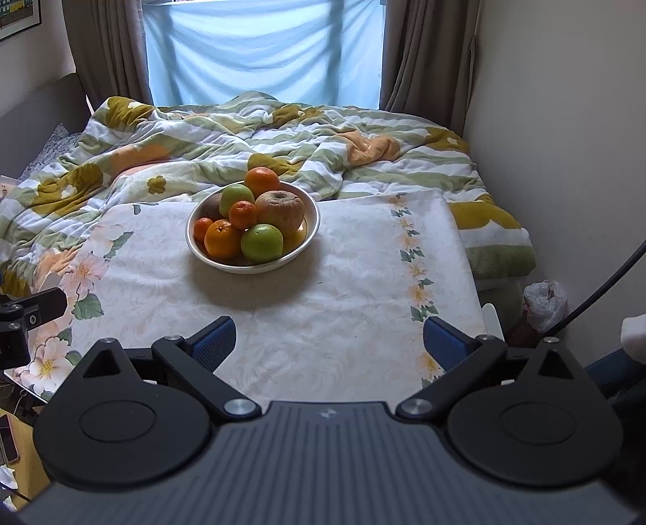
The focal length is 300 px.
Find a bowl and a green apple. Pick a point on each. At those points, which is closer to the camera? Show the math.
Bowl: at (313, 226), depth ≈ 42.1 cm
Green apple: at (261, 241), depth ≈ 36.3 cm
Compare the depths: 36.3 < 42.1
Answer: green apple
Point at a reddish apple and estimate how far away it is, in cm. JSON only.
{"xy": [280, 211], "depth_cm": 39.2}
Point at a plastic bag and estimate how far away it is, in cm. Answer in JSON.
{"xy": [545, 303], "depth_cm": 66.7}
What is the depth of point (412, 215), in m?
0.49
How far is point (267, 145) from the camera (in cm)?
102.7
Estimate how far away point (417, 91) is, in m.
1.30
